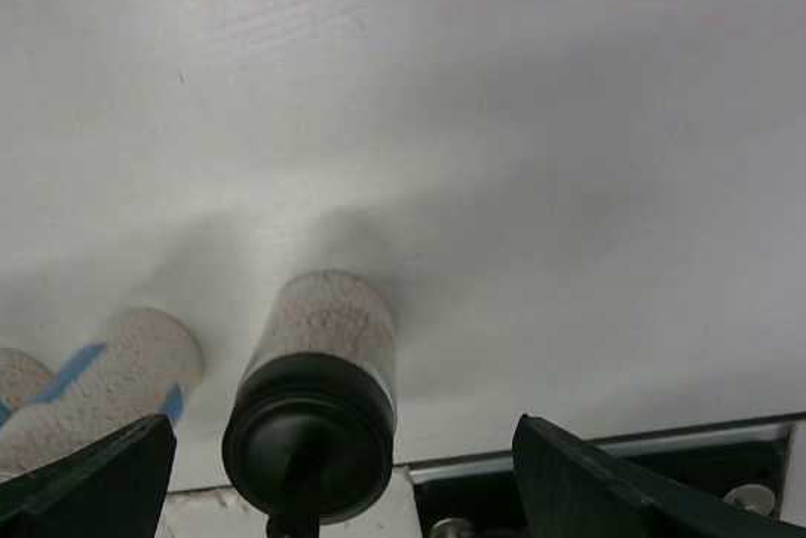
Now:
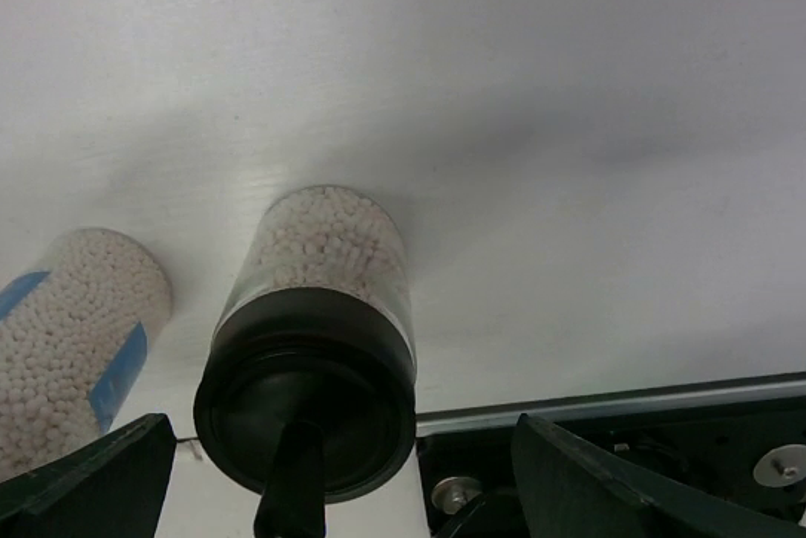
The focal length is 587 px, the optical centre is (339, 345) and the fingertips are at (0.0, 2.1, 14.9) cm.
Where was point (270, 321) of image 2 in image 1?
[279, 377]
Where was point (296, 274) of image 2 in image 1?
[303, 342]
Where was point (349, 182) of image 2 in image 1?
[347, 268]
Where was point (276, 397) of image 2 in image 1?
[284, 436]
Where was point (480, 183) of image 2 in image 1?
[453, 267]
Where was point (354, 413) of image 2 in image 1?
[344, 447]
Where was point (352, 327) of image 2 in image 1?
[343, 382]
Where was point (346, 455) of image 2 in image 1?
[339, 482]
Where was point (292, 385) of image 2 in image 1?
[296, 427]
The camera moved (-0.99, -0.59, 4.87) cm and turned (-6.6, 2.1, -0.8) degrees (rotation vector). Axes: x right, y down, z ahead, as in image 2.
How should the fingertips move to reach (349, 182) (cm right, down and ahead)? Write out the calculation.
Same point in image 1: (347, 268)
Lens distortion: small
Without the rotation = (347, 268) rotated by (6.6, -2.1, 0.8) degrees = (327, 198)
Disparity in x = 327 - 349 = -22 px
Pixels from centre = 327 - 339 = -12 px
Depth = (focal length * move right - pixels from centre * move ahead) / disparity = (587 * (-0.99) - (-12) * 4.87) / (-22) = (-581.13 - (-58.44)) / (-22) = -522.69 / (-22) = 23.8 cm
Right of the camera = (x - centre x) * depth / focal length = (349 - 339) * 23.8 / 587 = 0.4 cm
Down from the camera = (y - centre y) * depth / focal length = (182 - 345) * 23.8 / 587 = -6.6 cm
From the fingertips = (right, down, depth) - fingertips = (0.4, -6.6, 23.8) - (0.0, 2.1, 14.9) = (0.4, -8.7, 8.9) cm
Between the fingers? no
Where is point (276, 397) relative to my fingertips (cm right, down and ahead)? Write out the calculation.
Same point in image 1: (284, 436)
Lens distortion: small
Without the rotation = (284, 436) rotated by (6.6, -2.1, 0.8) degrees = (262, 367)
Disparity in y = 367 - 397 = -30 px
Pixels from centre = 367 - 345 = 22 px
Depth = (focal length * move down - pixels from centre * move ahead) / disparity = (587 * (-0.59) - 22 * 4.87) / (-30) = (-346.33 - 107.14) / (-30) = -453.47 / (-30) = 15.1 cm
Right of the camera = (x - centre x) * depth / focal length = (276 - 339) * 15.1 / 587 = -1.6 cm
Down from the camera = (y - centre y) * depth / focal length = (397 - 345) * 15.1 / 587 = 1.3 cm
From the fingertips = (right, down, depth) - fingertips = (-1.6, 1.3, 15.1) - (0.0, 2.1, 14.9) = (-1.6, -0.8, 0.2) cm
Between the fingers? maybe
